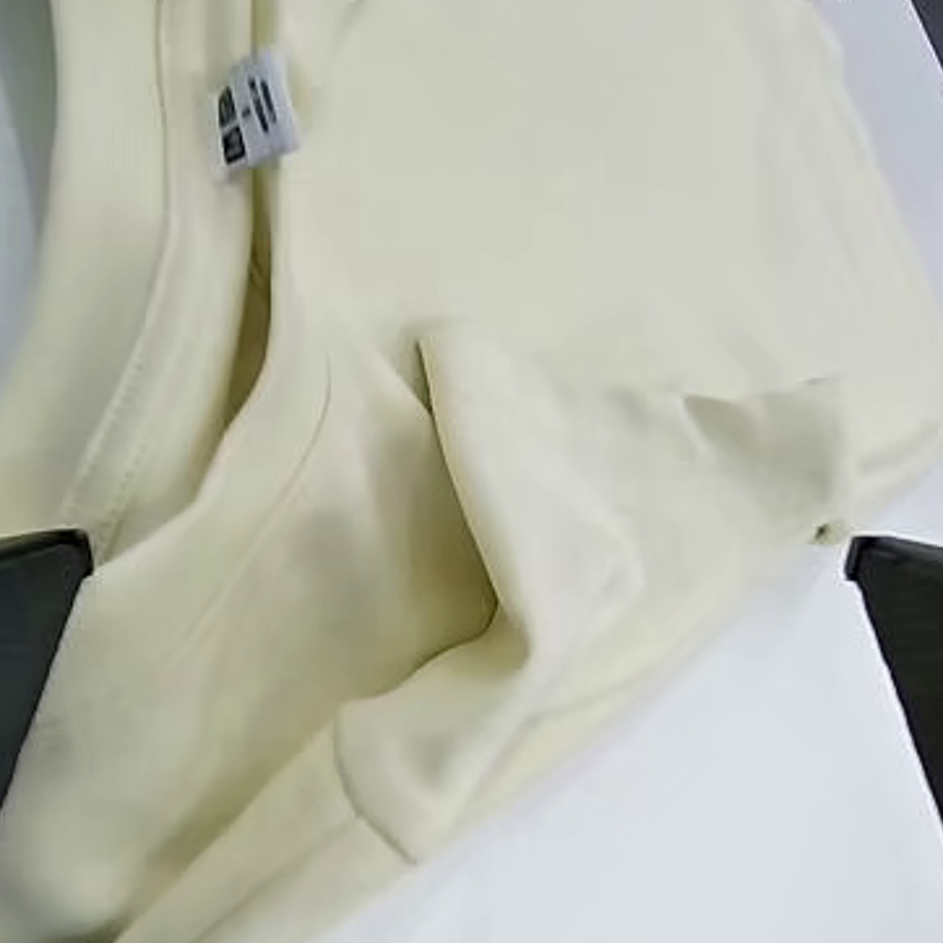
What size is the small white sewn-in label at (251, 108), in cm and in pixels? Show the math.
Actual size: about 1.7 cm
Edges: (243, 61), (261, 163)
Size in the image = sqrt((261 - 243)^2 + (163 - 61)^2) = 104 px
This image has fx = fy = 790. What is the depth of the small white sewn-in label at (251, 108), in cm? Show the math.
Depth = focal length * actual size / size in the image = 790 * 1.7 / 104 = 12.9 cm
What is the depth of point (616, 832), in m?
0.188
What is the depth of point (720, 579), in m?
0.208
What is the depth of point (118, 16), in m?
0.128
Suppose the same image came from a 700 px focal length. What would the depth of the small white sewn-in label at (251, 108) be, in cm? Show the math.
Depth = focal length * actual size / size in the image = 700 * 1.7 / 104 = 11.4 cm
